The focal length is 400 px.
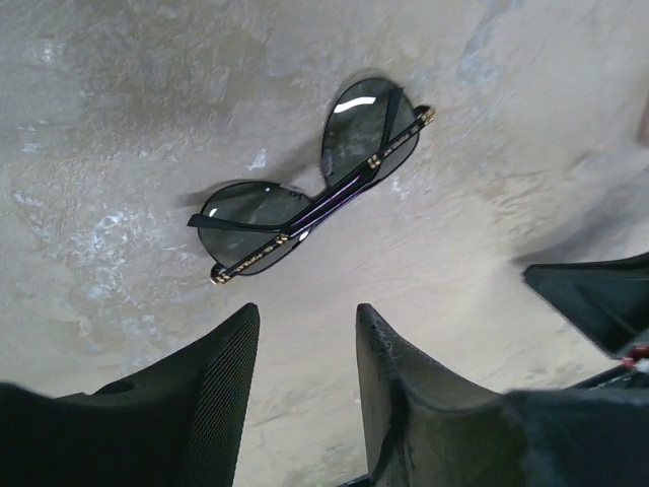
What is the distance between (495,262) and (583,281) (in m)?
0.064

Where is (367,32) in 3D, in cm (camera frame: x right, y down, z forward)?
(1.9, -10.5, 19.2)

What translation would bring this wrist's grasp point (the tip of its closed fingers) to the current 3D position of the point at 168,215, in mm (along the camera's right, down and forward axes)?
(-74, -41, 53)

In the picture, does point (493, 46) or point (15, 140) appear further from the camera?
point (493, 46)

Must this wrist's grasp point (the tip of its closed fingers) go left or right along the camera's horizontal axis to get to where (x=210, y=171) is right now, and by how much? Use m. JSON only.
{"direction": "left", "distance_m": 0.052}

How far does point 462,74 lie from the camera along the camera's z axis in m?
0.224

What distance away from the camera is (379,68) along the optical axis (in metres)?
0.203

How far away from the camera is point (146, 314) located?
226 millimetres

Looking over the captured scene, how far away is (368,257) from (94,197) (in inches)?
6.46

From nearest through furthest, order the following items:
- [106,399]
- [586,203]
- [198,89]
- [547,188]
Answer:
[106,399] → [198,89] → [547,188] → [586,203]

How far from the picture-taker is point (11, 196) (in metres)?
0.170

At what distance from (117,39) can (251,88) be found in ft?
0.187

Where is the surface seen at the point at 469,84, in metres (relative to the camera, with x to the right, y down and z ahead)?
(0.081, -0.095, 0.228)

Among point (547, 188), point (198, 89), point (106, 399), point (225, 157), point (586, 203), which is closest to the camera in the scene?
point (106, 399)

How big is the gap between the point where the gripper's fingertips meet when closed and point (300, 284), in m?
0.111

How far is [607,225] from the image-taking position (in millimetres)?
364

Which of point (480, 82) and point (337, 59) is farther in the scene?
point (480, 82)

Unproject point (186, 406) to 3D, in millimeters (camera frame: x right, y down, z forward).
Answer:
(-23, 26, 64)

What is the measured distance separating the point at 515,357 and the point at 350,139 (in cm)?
34.1

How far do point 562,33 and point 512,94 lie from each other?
4.3 cm

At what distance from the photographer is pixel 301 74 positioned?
0.190 m

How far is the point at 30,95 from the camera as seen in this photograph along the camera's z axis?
0.507ft

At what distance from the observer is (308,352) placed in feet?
0.974

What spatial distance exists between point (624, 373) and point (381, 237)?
556 mm

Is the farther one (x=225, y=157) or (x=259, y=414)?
(x=259, y=414)

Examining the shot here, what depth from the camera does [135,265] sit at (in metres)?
0.208

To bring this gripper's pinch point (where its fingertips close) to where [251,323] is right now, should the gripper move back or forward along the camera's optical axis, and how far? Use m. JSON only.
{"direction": "back", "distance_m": 0.021}
